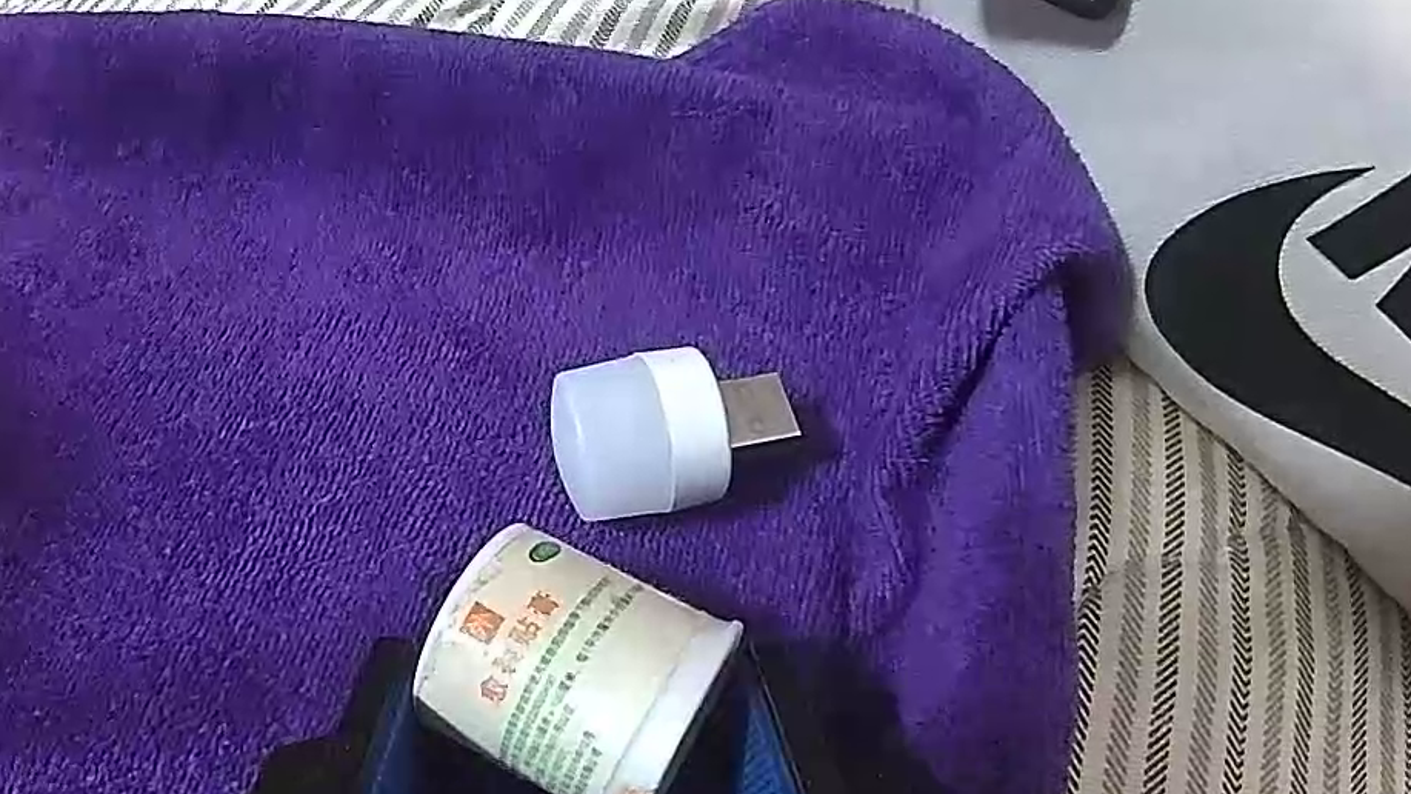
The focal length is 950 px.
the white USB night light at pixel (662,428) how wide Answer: 2.3 cm
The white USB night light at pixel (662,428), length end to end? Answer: 3.6 cm
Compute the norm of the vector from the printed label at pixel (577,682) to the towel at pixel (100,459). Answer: 9.6 cm
